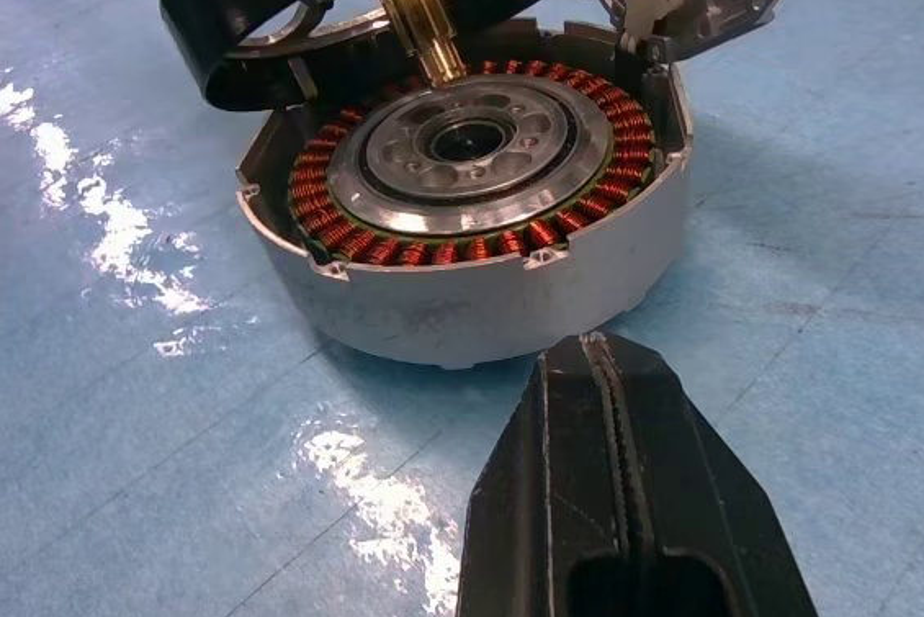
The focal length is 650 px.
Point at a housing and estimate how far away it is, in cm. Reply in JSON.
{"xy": [476, 210], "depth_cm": 12.6}
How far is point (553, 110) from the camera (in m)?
0.15
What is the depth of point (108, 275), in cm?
17.1
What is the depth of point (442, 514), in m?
0.11
